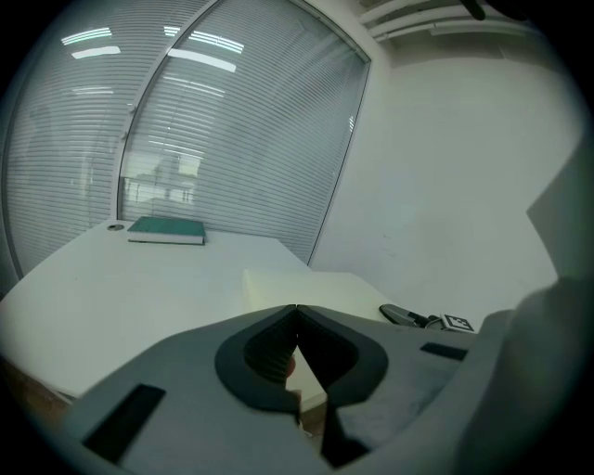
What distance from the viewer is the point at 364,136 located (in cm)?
81.3

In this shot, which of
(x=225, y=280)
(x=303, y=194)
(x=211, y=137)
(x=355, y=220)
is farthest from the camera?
(x=355, y=220)

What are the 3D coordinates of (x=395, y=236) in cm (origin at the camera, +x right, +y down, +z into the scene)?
(60.9, -0.6, 76.9)

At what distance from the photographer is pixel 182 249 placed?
0.37m

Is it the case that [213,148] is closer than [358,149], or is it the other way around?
[213,148]

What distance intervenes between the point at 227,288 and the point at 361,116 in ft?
4.06

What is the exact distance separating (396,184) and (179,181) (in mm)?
1141

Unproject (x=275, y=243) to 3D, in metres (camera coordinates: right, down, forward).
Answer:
(-0.112, 0.032, 0.684)

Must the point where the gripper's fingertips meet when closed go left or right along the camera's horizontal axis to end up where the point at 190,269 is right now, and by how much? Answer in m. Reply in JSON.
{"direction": "left", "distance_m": 0.285}

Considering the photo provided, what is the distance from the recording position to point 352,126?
770 mm

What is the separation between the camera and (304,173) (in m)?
0.73

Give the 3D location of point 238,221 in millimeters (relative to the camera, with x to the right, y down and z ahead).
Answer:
(-283, -76, 642)

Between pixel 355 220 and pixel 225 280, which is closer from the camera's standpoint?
pixel 225 280

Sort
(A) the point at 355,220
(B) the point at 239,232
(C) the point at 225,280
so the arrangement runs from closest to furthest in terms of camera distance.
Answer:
(C) the point at 225,280, (B) the point at 239,232, (A) the point at 355,220

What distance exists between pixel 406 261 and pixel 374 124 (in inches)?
37.44

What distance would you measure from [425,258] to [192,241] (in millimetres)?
1133

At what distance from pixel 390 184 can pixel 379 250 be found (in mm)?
439

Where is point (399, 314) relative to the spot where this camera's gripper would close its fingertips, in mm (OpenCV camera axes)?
(182, 91, 98)

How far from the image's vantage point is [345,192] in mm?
898

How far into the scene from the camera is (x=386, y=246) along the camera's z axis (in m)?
0.81

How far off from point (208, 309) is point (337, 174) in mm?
927

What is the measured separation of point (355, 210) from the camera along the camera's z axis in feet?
3.07

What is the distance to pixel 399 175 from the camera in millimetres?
721

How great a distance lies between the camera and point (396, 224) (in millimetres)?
763

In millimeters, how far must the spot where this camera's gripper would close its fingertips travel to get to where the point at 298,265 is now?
429

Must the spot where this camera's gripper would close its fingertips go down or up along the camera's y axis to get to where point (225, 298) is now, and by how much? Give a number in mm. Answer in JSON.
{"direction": "down", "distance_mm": 81}
